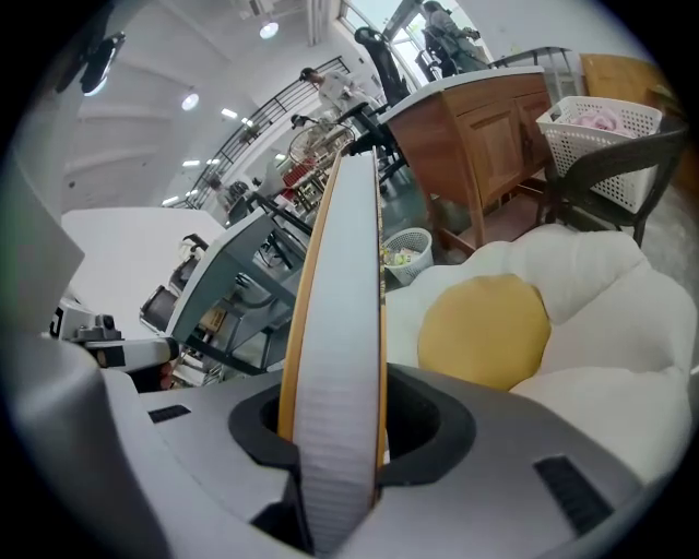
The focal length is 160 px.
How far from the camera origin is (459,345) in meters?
0.38

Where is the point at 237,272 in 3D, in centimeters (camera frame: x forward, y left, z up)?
(45.1, 35.1, 2.5)

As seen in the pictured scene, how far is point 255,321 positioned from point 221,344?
1.46 meters

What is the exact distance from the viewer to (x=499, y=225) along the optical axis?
655mm

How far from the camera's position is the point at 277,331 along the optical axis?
1130mm

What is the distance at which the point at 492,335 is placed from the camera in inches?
13.30

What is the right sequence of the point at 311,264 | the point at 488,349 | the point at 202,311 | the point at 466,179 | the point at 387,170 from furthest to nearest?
the point at 387,170 → the point at 202,311 → the point at 466,179 → the point at 488,349 → the point at 311,264

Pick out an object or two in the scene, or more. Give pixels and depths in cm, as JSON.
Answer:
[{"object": "book", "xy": [340, 328], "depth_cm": 6.7}]

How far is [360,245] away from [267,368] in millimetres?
1183

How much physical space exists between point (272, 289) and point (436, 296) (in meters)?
0.56

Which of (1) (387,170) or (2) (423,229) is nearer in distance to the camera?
(2) (423,229)

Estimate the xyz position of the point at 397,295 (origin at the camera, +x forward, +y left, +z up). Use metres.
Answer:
(0.652, -0.181, -0.060)

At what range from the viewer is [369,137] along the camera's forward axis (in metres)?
1.01

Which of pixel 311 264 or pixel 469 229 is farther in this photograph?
pixel 469 229

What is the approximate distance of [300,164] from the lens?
2.34 metres

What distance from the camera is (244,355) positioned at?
1350mm

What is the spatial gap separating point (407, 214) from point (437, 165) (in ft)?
1.24

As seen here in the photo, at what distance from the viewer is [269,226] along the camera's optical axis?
69.8cm
